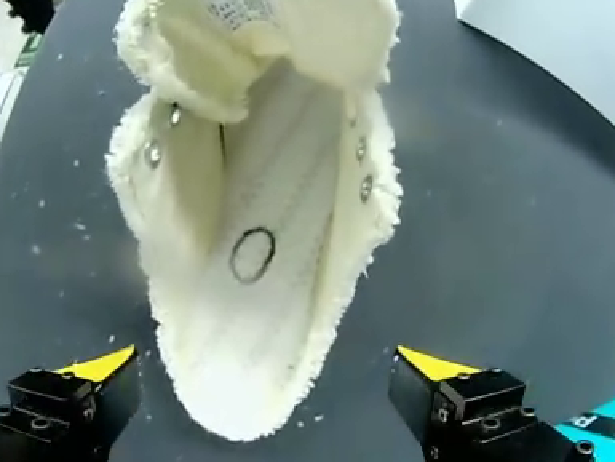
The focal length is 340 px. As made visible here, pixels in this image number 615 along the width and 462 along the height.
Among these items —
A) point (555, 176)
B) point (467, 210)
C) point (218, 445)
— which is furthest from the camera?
point (555, 176)

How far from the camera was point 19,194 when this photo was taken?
0.17m

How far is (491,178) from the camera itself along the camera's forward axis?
0.23m

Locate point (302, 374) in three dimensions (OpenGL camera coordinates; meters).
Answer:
(-0.001, -0.065, -0.143)

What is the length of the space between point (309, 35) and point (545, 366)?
29.6cm

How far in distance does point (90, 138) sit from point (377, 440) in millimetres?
277

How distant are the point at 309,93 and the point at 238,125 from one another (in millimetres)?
53

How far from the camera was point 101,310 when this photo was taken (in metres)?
0.17

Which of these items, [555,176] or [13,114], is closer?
[13,114]

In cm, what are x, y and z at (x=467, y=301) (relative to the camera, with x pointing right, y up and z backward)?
(11.1, -4.7, -21.2)

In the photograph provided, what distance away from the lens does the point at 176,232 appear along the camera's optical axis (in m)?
0.13

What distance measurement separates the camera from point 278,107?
203 mm

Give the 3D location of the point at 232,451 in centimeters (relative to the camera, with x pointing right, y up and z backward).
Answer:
(-4.3, -13.7, -17.4)

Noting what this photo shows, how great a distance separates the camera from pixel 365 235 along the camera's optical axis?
0.355ft

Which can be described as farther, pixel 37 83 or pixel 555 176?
pixel 555 176

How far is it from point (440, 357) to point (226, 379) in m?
0.14

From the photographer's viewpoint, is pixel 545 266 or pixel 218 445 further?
pixel 545 266

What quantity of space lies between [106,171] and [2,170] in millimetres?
97

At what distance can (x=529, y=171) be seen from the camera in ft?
0.78

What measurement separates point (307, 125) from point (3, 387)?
288 mm

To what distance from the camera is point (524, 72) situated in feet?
0.84

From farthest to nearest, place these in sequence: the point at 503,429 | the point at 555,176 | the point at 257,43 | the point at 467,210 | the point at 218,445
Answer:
the point at 555,176
the point at 467,210
the point at 218,445
the point at 257,43
the point at 503,429

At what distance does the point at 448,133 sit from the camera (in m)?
0.23
